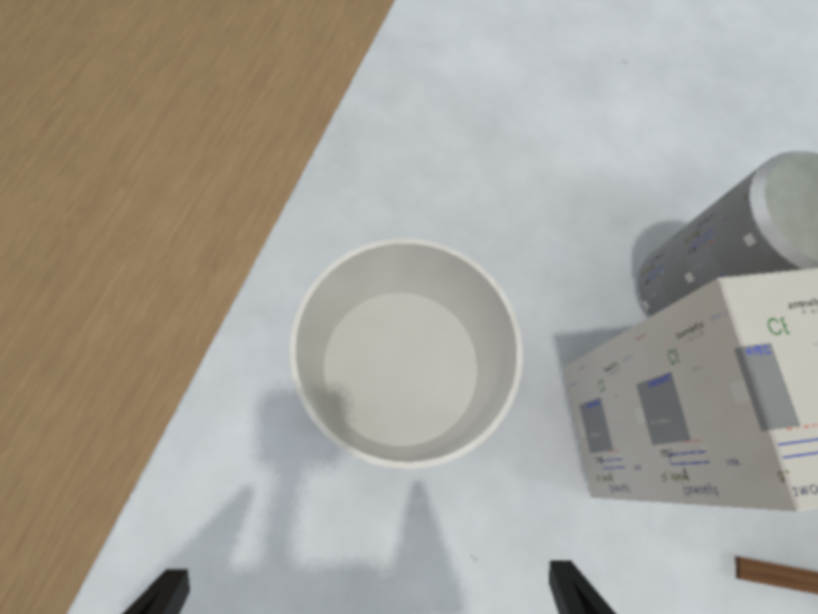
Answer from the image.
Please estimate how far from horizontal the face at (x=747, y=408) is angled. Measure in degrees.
90

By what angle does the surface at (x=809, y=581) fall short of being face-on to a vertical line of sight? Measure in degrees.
0

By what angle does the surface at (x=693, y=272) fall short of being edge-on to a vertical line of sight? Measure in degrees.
0

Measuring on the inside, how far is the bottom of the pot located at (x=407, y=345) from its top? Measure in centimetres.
5.3

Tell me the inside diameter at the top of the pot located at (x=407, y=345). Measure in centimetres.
11.1

